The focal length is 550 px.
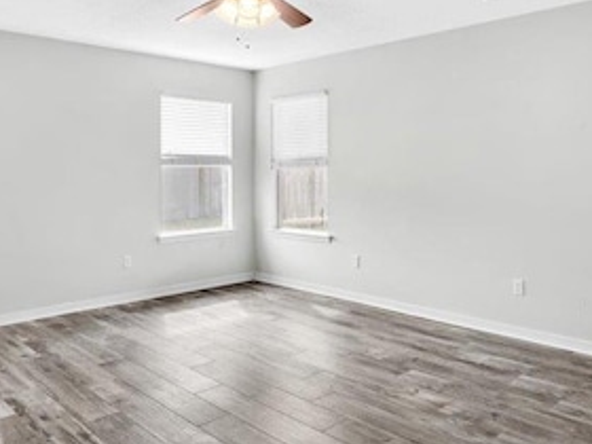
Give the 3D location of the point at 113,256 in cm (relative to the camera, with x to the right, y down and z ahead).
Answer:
(-182, 32, 564)

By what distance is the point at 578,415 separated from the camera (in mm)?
3073

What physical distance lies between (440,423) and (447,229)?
2.19 metres

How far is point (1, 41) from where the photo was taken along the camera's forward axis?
478 centimetres

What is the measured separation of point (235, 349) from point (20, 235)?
91.2 inches

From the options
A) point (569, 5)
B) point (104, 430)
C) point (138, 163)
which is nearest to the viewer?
point (104, 430)

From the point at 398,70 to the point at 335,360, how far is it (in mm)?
2758

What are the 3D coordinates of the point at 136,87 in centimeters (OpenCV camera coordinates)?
(-163, -140, 563)

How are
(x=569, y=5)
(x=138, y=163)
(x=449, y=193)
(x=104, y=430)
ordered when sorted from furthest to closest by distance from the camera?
(x=138, y=163), (x=449, y=193), (x=569, y=5), (x=104, y=430)

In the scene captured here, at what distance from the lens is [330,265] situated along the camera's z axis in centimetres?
592

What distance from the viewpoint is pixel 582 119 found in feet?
12.9

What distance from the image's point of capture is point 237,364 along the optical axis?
3.95 meters

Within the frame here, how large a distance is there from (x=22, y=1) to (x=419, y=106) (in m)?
3.33

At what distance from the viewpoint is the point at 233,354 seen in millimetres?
4170

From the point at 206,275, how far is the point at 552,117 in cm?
403

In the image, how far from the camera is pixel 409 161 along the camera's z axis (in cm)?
510

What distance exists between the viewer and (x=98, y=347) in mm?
4361

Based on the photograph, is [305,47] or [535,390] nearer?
[535,390]

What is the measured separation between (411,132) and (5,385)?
3744mm

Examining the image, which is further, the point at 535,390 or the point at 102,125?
the point at 102,125

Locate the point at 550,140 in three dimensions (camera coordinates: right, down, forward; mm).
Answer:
(1977, -641, 4133)

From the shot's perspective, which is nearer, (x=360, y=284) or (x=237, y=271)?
(x=360, y=284)

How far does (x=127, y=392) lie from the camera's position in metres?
3.52
